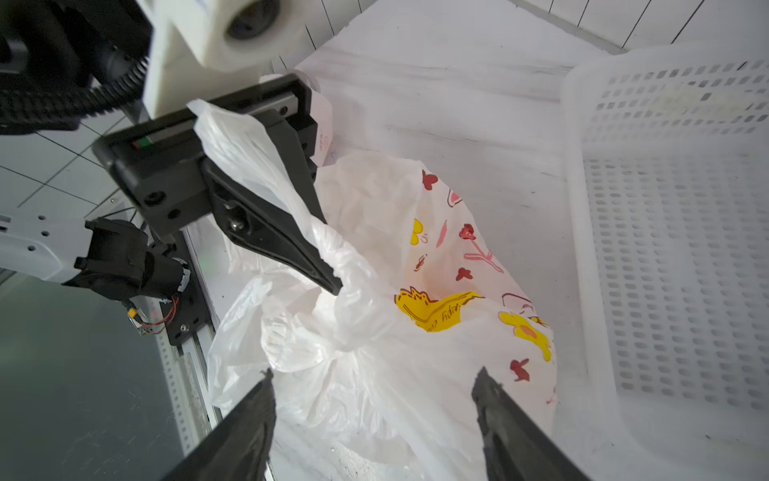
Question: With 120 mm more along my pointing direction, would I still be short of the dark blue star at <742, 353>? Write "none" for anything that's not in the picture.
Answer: none

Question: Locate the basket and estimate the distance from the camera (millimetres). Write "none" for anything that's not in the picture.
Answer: <666, 208>, 323 mm

